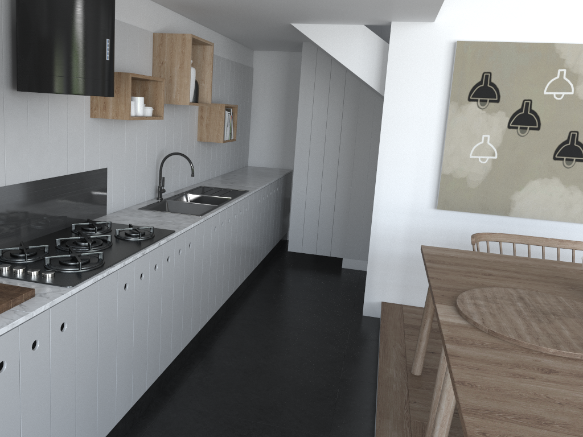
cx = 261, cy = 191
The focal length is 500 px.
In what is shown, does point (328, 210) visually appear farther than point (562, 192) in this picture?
Yes

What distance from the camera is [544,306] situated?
195 cm

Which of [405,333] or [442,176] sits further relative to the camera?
[442,176]

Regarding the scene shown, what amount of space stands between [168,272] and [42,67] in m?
1.22

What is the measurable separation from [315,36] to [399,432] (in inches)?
114

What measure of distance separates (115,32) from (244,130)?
9.91ft

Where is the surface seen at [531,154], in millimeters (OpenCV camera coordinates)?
(1898, -262, 3551)

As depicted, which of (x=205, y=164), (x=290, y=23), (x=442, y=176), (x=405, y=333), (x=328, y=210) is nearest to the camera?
(x=405, y=333)

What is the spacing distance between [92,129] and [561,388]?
2.53 m

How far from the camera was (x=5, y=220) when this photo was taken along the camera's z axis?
90.7 inches

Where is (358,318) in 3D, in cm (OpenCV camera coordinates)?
(77, 101, 401)

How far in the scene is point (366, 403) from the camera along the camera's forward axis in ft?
9.30

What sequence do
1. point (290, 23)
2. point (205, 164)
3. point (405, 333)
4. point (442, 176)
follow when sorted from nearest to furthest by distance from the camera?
point (405, 333), point (442, 176), point (290, 23), point (205, 164)

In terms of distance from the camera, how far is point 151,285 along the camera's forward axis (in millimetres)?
2548

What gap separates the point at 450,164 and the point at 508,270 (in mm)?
1371

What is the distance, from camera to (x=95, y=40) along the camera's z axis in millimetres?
2158

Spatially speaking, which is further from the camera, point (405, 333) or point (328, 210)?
point (328, 210)

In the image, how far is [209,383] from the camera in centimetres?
294

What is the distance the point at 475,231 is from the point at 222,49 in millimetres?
2889

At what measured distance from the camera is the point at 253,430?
8.32 feet

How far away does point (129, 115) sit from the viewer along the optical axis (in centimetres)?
282

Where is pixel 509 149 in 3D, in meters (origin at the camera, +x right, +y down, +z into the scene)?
(1.76, -0.30, 3.58)

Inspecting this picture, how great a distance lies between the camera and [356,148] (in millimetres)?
5085
